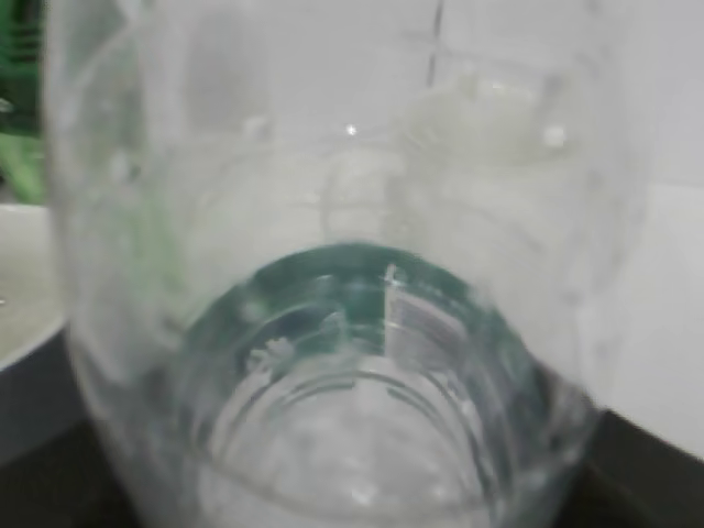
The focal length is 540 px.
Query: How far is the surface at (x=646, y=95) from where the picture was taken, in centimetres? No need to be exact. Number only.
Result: 30
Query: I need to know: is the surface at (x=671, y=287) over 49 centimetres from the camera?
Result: No
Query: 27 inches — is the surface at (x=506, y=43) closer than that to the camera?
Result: Yes
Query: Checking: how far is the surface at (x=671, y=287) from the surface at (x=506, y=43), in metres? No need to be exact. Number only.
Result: 0.16
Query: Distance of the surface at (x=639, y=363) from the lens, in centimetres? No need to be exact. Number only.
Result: 22
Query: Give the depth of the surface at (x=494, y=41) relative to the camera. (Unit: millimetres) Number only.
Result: 306
